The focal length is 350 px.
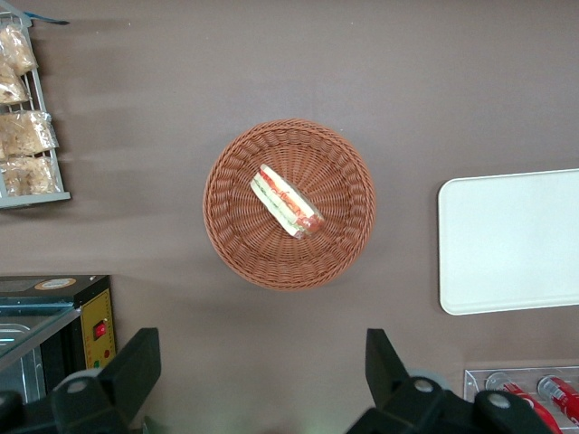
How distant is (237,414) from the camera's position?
0.679m

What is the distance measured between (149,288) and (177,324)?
8.4 cm

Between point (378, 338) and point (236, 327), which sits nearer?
point (378, 338)

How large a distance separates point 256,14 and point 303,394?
0.690 metres

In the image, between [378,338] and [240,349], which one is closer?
[378,338]

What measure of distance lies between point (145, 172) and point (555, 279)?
30.38 inches

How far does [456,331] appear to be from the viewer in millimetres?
665

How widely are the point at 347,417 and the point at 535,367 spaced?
377 millimetres

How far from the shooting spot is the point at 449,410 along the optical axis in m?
0.095

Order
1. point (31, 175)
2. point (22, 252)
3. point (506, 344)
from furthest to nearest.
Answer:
point (506, 344)
point (22, 252)
point (31, 175)

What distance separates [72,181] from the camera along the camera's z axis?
1.999 ft

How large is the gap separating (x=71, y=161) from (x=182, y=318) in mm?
340

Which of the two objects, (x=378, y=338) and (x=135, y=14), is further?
(x=135, y=14)

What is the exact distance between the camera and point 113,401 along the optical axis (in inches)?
4.17

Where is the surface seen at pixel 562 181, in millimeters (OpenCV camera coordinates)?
(479, -72, 618)

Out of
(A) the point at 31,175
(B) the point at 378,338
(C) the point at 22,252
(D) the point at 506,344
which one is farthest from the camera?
(D) the point at 506,344

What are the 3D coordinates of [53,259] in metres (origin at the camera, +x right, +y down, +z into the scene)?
(-0.431, 0.069, 0.631)

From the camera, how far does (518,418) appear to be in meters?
0.087

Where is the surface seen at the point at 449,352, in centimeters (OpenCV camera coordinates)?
(30.3, 25.2, 67.3)

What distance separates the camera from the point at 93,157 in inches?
23.77

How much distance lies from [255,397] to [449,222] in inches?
19.31

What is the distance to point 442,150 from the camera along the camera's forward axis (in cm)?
61.1

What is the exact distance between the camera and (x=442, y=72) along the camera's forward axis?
0.593 metres
